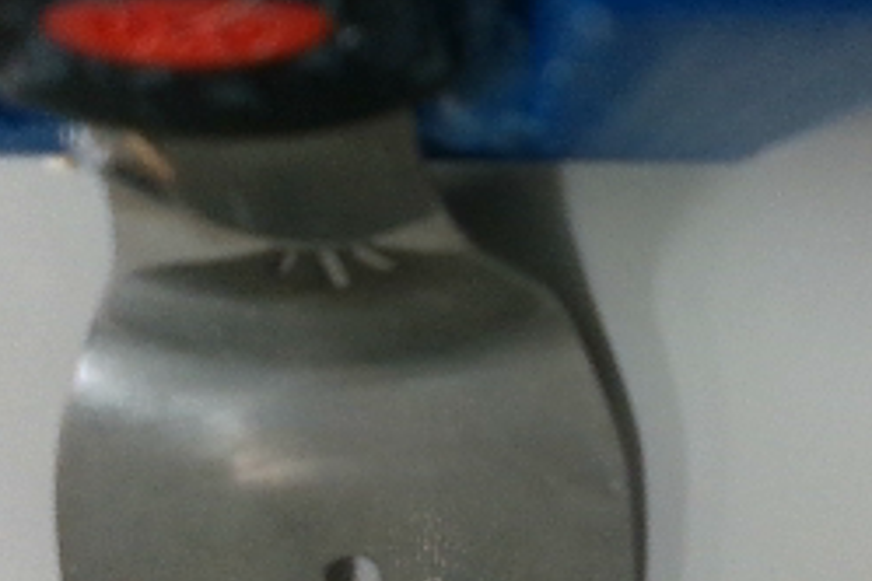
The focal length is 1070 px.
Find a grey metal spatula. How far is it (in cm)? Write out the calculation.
Position in the image: (341, 446)
Edges: (78, 383), (597, 383)
Size in the image = 597 - 78 = 519 px
Actual size ≈ 3.7 cm
Distance from the camera = focal length · actual size / size in the image = 1070 · 3.7 / 519 = 7.6 cm
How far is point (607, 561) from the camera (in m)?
0.081
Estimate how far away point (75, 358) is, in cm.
8.0
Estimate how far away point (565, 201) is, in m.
0.077
